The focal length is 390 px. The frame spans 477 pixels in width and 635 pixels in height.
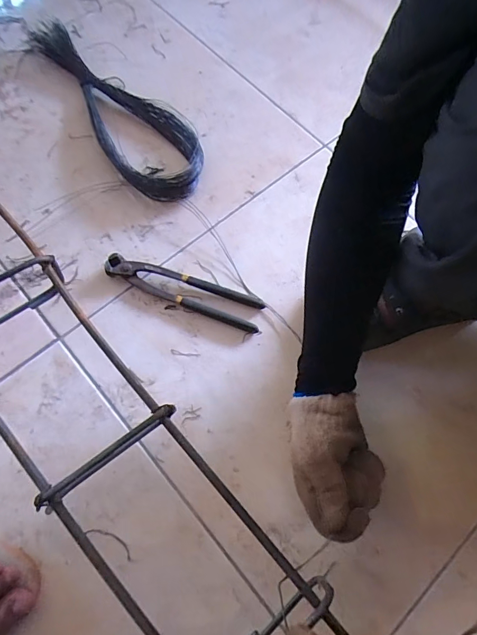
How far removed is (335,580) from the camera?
419mm

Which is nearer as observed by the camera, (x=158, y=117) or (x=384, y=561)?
(x=384, y=561)

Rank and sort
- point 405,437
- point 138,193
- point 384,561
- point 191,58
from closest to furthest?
point 384,561 < point 405,437 < point 138,193 < point 191,58

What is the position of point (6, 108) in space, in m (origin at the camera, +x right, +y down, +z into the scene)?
(-0.370, -0.333, 0.617)

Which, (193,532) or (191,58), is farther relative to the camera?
(191,58)

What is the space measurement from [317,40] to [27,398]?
75.8 centimetres

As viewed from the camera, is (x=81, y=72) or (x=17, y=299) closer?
(x=17, y=299)

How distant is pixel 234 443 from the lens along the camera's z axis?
0.465 meters

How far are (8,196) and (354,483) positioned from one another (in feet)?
1.902

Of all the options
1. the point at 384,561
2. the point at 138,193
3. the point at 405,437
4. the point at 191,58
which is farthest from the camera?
the point at 191,58

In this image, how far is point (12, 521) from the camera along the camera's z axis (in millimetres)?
426

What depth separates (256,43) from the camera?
679 mm

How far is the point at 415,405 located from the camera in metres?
0.485

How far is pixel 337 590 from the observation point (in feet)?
1.359

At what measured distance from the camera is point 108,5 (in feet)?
2.197

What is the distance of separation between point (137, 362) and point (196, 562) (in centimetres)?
23.5

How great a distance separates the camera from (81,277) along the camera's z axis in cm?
52.9

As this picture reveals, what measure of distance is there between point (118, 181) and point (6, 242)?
17.5 cm

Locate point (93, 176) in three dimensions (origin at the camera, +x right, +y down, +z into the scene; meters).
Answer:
(-0.212, -0.207, 0.567)

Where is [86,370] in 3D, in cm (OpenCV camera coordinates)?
(-19.1, 6.6, 48.9)

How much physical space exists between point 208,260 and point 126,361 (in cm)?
17.7

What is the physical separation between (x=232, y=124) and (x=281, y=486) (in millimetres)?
540

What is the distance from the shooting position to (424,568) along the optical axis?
42.7 centimetres
